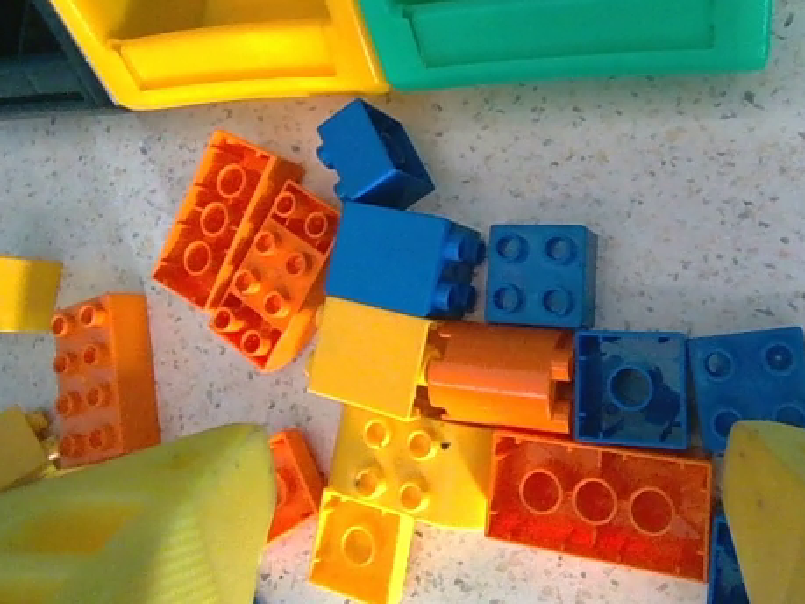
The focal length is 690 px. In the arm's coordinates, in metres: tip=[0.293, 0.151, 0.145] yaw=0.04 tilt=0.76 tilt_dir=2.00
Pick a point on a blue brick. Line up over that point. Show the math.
Blue brick: at (630, 376)
Going straight down, the gripper lands at: (628, 409)
Error right in the picture: about 0.000 m
Error up in the picture: about 0.009 m
Picture right, in the arm's axes = (cos(yaw), sin(yaw)) = (cos(0.04), sin(0.04)) = (0.999, 0.040)
Picture up, in the arm's axes = (-sin(yaw), cos(yaw)) = (-0.040, 0.999)
Move = error right * picture right + error up * picture up = 0.000 * (0.999, 0.040) + 0.009 * (-0.040, 0.999) = (0.000, 0.009) m
Target = tip + move = (0.293, 0.151) + (0.000, 0.009) = (0.293, 0.160) m
Length of the move = sqrt(0.000^2 + 0.009^2) = 0.009 m
Lined up already (within 0.02 m)? 0.009 < 0.02, so yes
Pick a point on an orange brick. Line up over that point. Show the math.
Orange brick: at (241, 178)
Going straight down, the gripper lands at: (628, 409)
Error right in the picture: about -0.146 m
Error up in the picture: about 0.084 m
Picture right, in the arm's axes = (cos(yaw), sin(yaw)) = (cos(0.04), sin(0.04)) = (0.999, 0.040)
Picture up, in the arm's axes = (-sin(yaw), cos(yaw)) = (-0.040, 0.999)
Move = error right * picture right + error up * picture up = -0.146 * (0.999, 0.040) + 0.084 * (-0.040, 0.999) = (-0.149, 0.078) m
Target = tip + move = (0.293, 0.151) + (-0.149, 0.078) = (0.144, 0.229) m
Length of the move = sqrt((-0.149)^2 + 0.078^2) = 0.168 m
Lined up already (within 0.02 m)? 0.168 >= 0.02, so no
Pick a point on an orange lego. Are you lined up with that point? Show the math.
Orange lego: at (104, 350)
Going straight down, the gripper lands at: (628, 409)
Error right in the picture: about -0.204 m
Error up in the picture: about 0.018 m
Picture right, in the arm's axes = (cos(yaw), sin(yaw)) = (cos(0.04), sin(0.04)) = (0.999, 0.040)
Picture up, in the arm's axes = (-sin(yaw), cos(yaw)) = (-0.040, 0.999)
Move = error right * picture right + error up * picture up = -0.204 * (0.999, 0.040) + 0.018 * (-0.040, 0.999) = (-0.205, 0.010) m
Target = tip + move = (0.293, 0.151) + (-0.205, 0.010) = (0.088, 0.161) m
Length of the move = sqrt((-0.205)^2 + 0.010^2) = 0.205 m
Lined up (within 0.02 m)? 0.205 >= 0.02, so no
